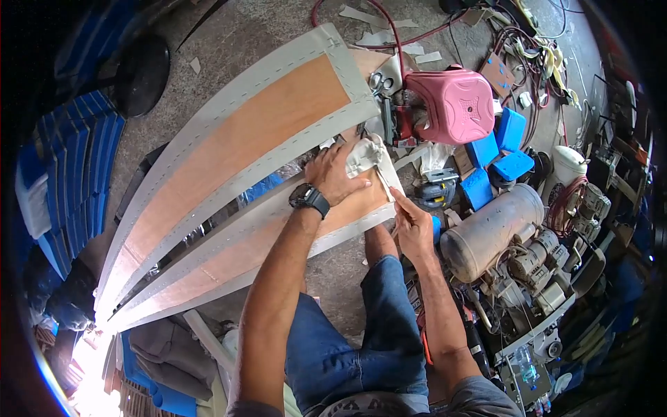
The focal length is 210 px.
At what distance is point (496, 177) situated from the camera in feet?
2.870

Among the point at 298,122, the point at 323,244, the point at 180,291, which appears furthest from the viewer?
the point at 180,291

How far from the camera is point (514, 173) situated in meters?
0.761

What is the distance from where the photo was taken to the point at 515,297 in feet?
2.630

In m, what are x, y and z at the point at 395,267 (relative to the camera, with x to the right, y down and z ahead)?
(0.152, 0.133, 0.570)

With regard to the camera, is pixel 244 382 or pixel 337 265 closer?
pixel 244 382

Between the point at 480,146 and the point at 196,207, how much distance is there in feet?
3.372

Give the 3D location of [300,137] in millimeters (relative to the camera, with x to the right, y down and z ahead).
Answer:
(-71, -146, 355)

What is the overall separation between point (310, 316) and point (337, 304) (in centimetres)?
94.6

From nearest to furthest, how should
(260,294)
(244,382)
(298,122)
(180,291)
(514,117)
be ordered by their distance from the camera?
(244,382) < (260,294) < (298,122) < (180,291) < (514,117)

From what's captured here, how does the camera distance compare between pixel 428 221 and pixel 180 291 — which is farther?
pixel 180 291

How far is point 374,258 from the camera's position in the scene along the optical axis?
0.662m

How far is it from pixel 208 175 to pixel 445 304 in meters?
0.534

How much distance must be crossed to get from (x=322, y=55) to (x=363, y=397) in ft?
2.108

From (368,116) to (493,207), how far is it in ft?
2.756

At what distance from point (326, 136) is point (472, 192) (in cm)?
83.6

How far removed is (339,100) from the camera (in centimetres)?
32.2

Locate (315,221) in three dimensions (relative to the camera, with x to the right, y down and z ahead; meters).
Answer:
(-0.041, 0.002, 0.346)

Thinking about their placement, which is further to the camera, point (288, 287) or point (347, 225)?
point (347, 225)

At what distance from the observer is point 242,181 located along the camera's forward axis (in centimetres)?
38.8

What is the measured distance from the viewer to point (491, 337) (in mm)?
1633

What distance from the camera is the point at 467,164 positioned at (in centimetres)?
84.5

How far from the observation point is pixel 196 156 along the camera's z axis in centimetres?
33.8
